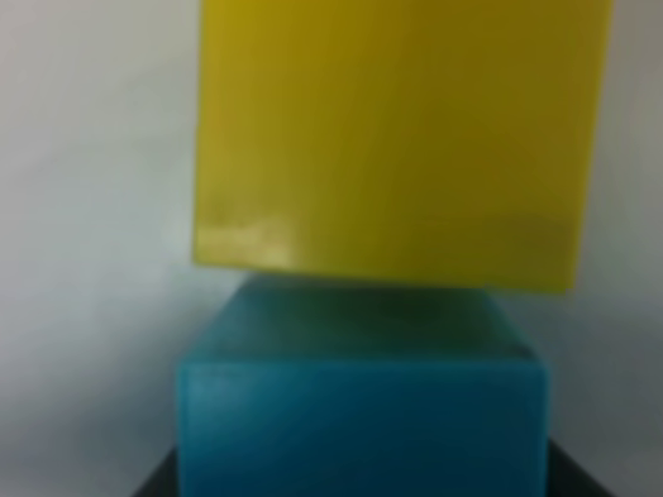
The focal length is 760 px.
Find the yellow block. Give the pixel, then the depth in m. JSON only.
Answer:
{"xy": [405, 116], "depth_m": 0.086}

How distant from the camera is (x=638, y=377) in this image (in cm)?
12.1

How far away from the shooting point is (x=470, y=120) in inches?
3.37

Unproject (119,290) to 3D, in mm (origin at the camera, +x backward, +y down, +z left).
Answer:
(-123, 7, 34)

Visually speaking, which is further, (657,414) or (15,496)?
(657,414)

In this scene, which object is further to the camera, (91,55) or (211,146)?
(91,55)

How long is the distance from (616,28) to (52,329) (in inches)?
3.91

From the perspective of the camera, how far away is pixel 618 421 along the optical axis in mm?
122

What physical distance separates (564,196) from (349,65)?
0.03 metres

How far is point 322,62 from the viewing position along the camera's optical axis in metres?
0.09

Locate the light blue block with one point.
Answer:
(361, 459)

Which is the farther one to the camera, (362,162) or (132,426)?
(132,426)

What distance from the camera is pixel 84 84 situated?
11.9cm

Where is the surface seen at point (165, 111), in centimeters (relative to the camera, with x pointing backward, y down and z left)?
(-11.9, -2.1, 2.6)

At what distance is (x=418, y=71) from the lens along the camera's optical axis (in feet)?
0.28

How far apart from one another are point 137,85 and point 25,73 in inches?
0.69

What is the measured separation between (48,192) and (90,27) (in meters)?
0.03

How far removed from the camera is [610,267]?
119 mm

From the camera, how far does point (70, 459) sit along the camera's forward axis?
0.11m
